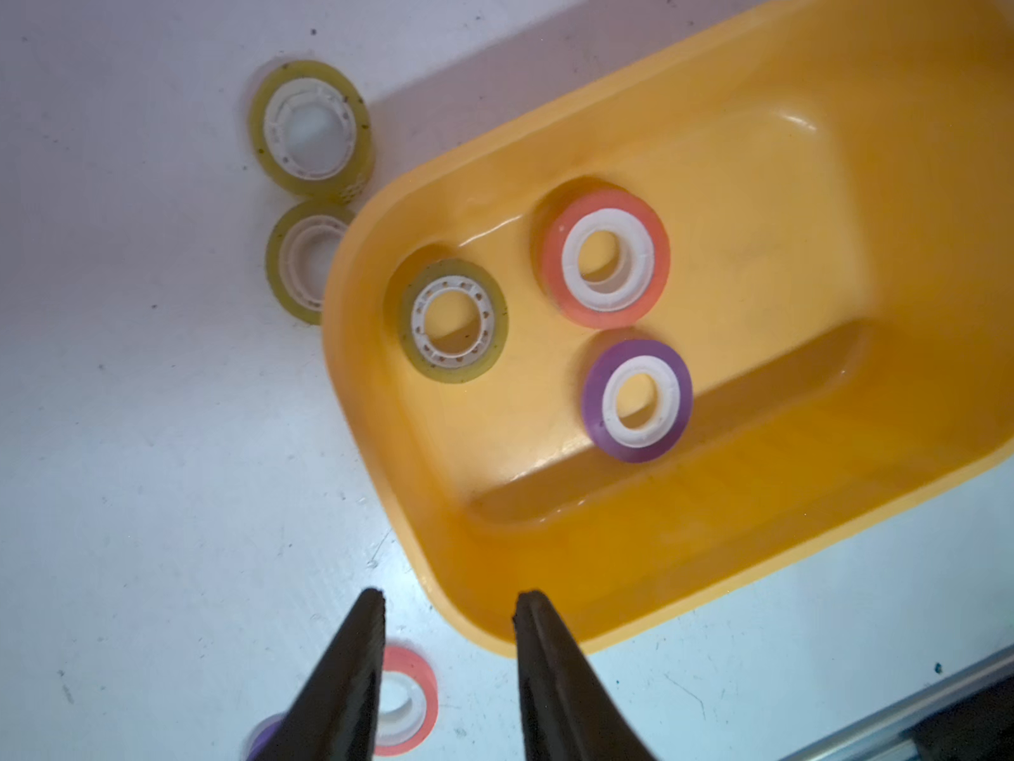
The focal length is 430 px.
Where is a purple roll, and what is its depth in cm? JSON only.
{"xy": [596, 408], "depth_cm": 19.8}
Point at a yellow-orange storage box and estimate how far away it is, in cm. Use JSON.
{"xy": [563, 559], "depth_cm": 19.1}
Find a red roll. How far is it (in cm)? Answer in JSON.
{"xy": [553, 282], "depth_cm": 18.1}
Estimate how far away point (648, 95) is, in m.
0.141
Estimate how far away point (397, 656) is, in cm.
21.4
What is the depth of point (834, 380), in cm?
20.9
